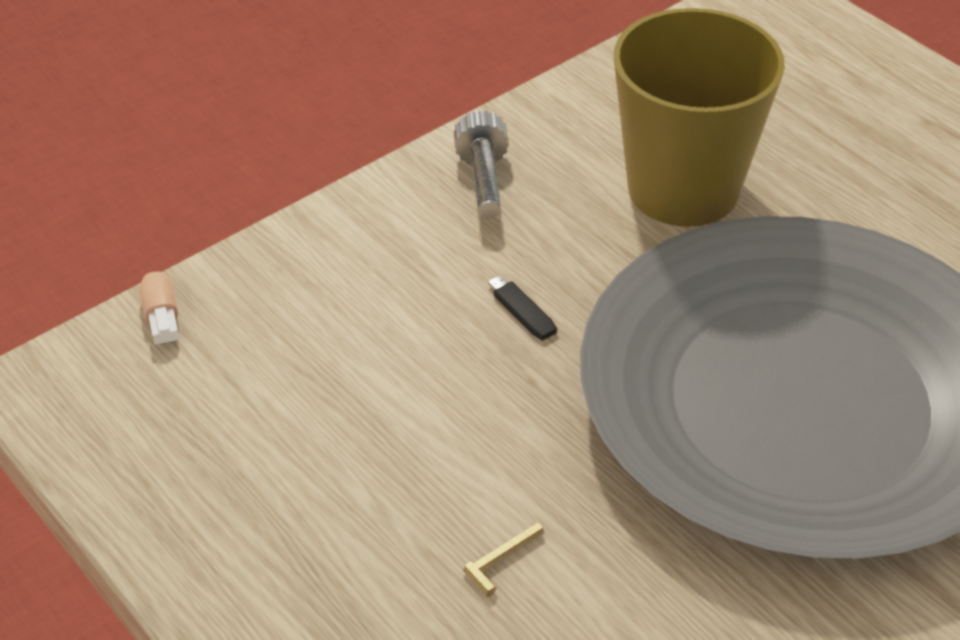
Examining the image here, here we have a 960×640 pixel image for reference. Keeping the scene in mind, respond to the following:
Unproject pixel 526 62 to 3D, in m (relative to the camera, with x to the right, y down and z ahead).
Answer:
(0.063, -0.350, 2.137)

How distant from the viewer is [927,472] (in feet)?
2.246

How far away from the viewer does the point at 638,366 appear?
0.723m

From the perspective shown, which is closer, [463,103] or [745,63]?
[745,63]

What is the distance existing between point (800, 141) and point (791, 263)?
0.110 metres

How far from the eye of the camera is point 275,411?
720 mm

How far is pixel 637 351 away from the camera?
72.9 cm

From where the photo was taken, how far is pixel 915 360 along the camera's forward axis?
2.406 feet

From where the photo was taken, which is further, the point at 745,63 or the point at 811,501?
the point at 745,63

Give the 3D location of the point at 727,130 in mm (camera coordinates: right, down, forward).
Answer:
(118, -90, 747)

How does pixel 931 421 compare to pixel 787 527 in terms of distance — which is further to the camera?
pixel 931 421

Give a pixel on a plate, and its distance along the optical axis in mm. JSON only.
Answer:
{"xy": [785, 384], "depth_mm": 724}

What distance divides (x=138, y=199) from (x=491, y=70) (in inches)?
20.02

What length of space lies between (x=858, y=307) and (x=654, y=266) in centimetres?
10.0

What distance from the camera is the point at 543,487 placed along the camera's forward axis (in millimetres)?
689

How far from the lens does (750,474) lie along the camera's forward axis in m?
0.688

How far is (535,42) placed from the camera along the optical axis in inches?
85.36

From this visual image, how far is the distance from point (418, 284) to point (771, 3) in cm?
31.2
